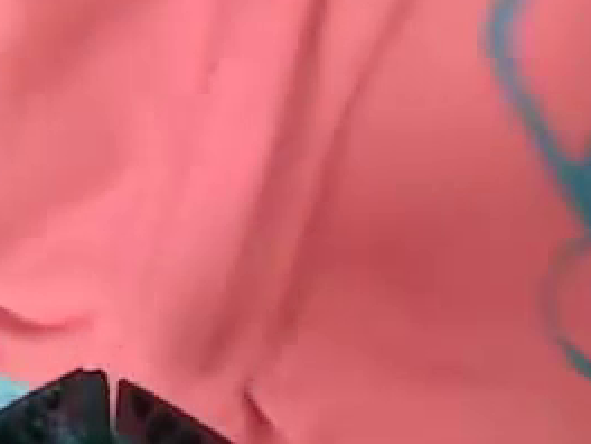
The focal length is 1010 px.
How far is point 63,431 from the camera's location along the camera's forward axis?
0.382 ft

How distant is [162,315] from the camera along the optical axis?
15.6 centimetres

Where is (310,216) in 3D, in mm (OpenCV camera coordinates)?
(2, -1, 158)

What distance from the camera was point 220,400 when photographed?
6.61 inches

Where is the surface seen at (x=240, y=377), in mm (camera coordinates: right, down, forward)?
(-9, 26, 168)

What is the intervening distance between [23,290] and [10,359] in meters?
0.016

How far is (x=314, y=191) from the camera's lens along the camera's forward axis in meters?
0.156

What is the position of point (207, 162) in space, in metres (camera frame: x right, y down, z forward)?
(-0.013, -0.009, 0.149)

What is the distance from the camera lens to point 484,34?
0.148 meters

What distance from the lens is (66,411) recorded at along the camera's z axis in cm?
12.0

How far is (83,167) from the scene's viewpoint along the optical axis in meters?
0.150

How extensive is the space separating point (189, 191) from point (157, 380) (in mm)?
32

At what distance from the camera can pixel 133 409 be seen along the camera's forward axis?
0.125m

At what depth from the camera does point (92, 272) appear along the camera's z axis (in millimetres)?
155
